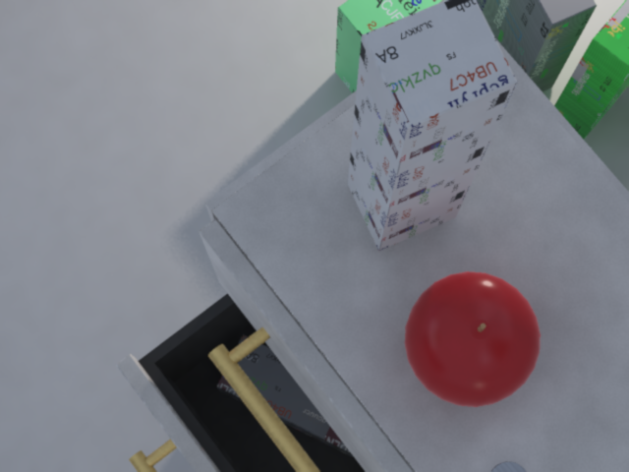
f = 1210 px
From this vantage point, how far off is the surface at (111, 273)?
about 1120 mm
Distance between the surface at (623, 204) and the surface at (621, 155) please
about 513 mm
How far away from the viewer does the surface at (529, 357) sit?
about 582 mm
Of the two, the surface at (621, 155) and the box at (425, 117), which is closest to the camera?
the box at (425, 117)
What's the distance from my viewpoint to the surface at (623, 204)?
about 651 mm
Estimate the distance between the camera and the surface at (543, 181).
about 654 mm
